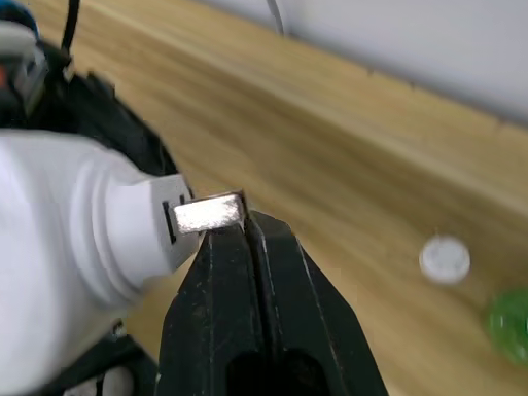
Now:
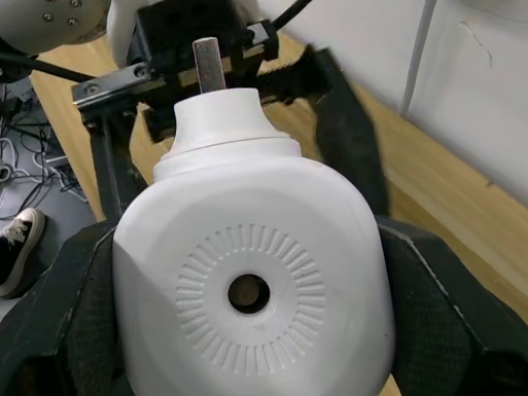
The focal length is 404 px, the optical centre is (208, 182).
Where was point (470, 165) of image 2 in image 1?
[353, 60]
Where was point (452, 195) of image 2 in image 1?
[343, 96]
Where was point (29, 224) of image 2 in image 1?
hidden
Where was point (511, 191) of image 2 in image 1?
[393, 74]
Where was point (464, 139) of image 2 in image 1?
[338, 38]
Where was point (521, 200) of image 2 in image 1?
[404, 79]
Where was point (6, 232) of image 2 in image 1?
out of view
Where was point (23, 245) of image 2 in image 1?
hidden
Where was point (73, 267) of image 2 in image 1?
on the gripper
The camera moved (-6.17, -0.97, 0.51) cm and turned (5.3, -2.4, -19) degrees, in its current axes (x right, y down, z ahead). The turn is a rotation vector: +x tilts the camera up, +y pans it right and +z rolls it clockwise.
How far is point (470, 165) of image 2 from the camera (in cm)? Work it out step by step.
In image 1: (353, 60)
Lens distortion: small
Without the rotation = (353, 60) rotated by (-5.3, 2.4, 19) degrees = (395, 153)
Shift in x = 395 - 470 = -75 px
Pixels from centre = 395 - 208 = 187 px
Depth = (focal length * move right - pixels from centre * move ahead) / shift = (404 * (-6.17) - 187 * 0.51) / (-75) = (-2492.68 - 95.37) / (-75) = -2588.05 / (-75) = 34.5 cm
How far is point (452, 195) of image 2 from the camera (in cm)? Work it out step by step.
In image 1: (343, 96)
Lens distortion: small
Without the rotation = (343, 96) rotated by (-5.3, 2.4, 19) degrees = (375, 184)
Shift in x = 375 - 452 = -77 px
Pixels from centre = 375 - 208 = 167 px
Depth = (focal length * move right - pixels from centre * move ahead) / shift = (404 * (-6.17) - 167 * 0.51) / (-77) = (-2492.68 - 85.17) / (-77) = -2577.85 / (-77) = 33.5 cm
